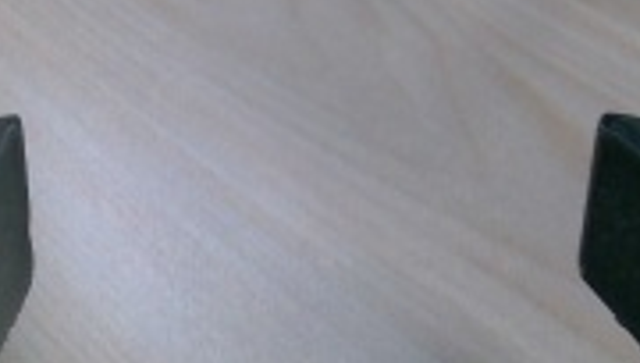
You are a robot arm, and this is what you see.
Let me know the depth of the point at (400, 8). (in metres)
Around 0.18 m.
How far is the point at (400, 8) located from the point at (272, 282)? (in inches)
3 in or so.
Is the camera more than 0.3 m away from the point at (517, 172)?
No.
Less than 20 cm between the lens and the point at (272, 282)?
Yes.
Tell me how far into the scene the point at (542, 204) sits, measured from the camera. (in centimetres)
15 cm from the camera.
